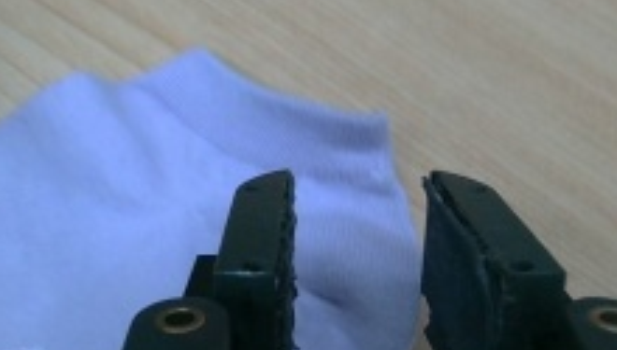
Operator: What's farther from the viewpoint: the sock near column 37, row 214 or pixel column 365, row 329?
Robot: the sock near column 37, row 214
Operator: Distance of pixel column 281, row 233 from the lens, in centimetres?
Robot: about 8.4 cm
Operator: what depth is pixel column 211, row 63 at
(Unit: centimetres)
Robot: about 15.9 cm
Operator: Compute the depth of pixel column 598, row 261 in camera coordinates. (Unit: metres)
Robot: about 0.127 m
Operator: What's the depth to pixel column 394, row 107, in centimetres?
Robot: about 15.0 cm
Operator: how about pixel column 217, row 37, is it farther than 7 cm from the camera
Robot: yes
